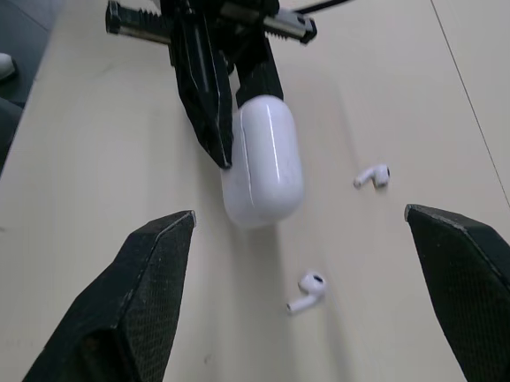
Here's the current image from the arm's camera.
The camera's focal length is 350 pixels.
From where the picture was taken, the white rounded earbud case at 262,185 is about 14 cm away.
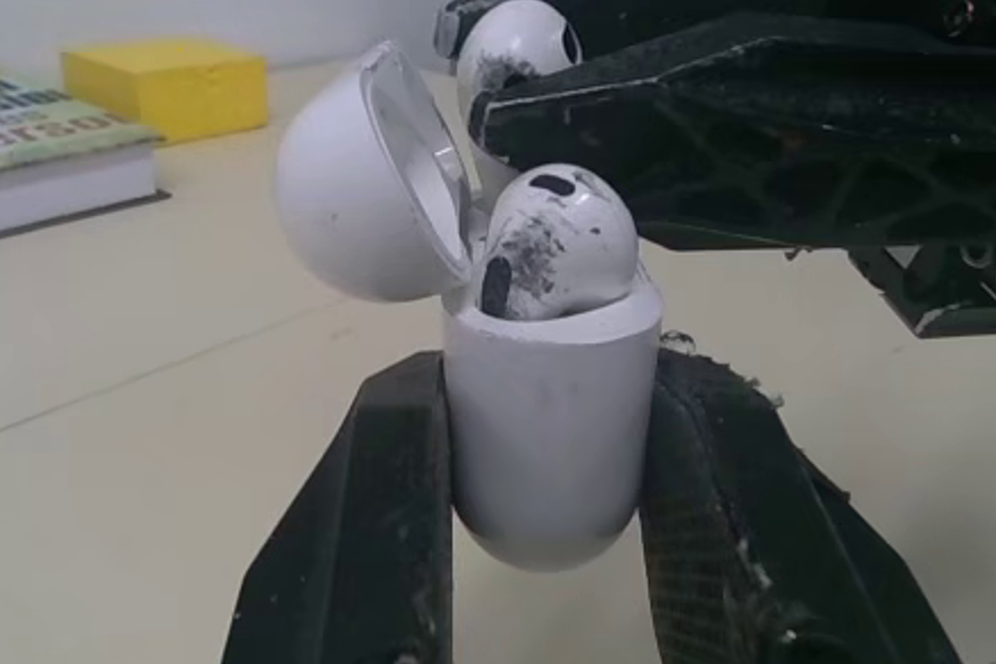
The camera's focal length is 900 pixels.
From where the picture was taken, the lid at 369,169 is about 7 cm away.
